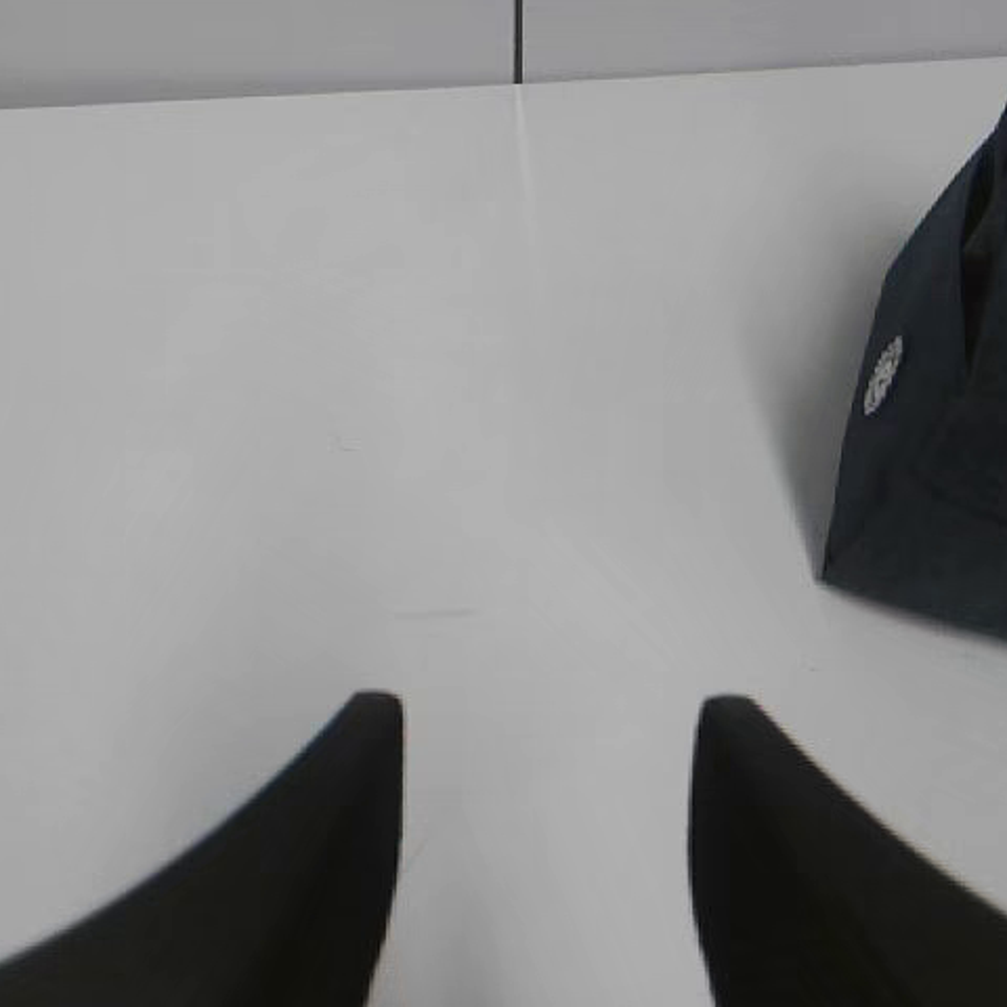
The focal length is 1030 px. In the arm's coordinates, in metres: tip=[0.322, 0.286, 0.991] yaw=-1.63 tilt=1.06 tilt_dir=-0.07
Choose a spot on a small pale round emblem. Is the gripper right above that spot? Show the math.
Small pale round emblem: pixel (886, 374)
Spot straight below the gripper: below the image
Offset right in the image ≈ 0.137 m
Offset up in the image ≈ 0.233 m
Image right, in the arm's axes = (cos(yaw), sin(yaw)) = (cos(-1.63), sin(-1.63)) = (-0.059, -0.998)
Image up, in the arm's axes = (-sin(yaw), cos(yaw)) = (0.998, -0.059)
Move = offset right × image right + offset up × image up = 0.137 × (-0.059, -0.998) + 0.233 × (0.998, -0.059) = (0.224, -0.150) m
Target = tip + move = (0.322, 0.286) + (0.224, -0.150) = (0.546, 0.136) m
Distance to move = √(0.224² + (-0.150)²) = 0.270 m
Lined up (within 0.02 m)? 0.270 ≥ 0.02, so no
